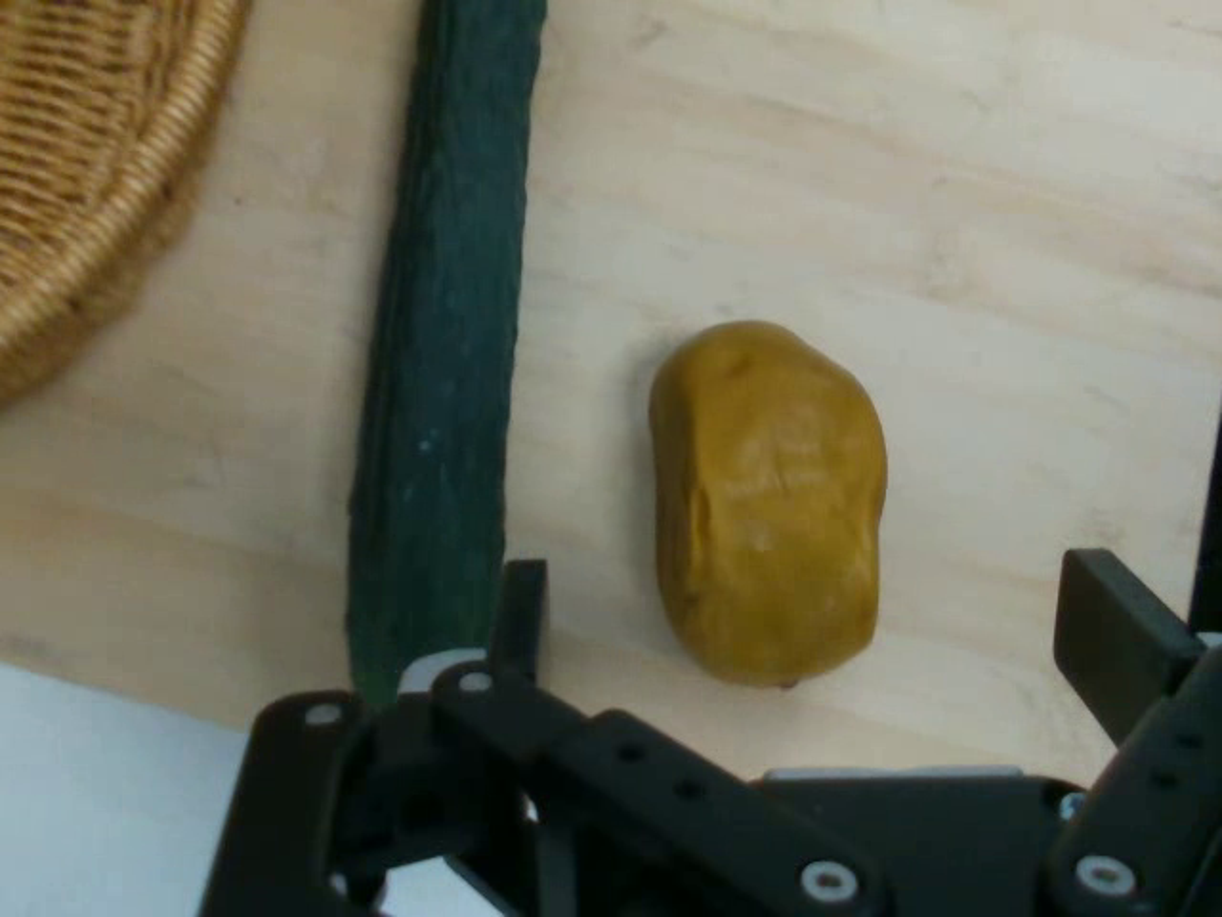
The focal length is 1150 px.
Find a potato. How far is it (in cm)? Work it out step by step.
Position in the image: (768, 501)
Opposite edges: (762, 322), (780, 687)
Apparent size = √((780 - 762)² + (687 - 322)²) = 365 px
Actual size ≈ 9.3 cm
Distance from the camera = focal length · actual size / apparent size = 1150 · 9.3 / 365 = 29.3 cm
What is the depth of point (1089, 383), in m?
0.339
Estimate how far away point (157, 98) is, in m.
0.332
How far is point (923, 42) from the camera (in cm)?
36.0
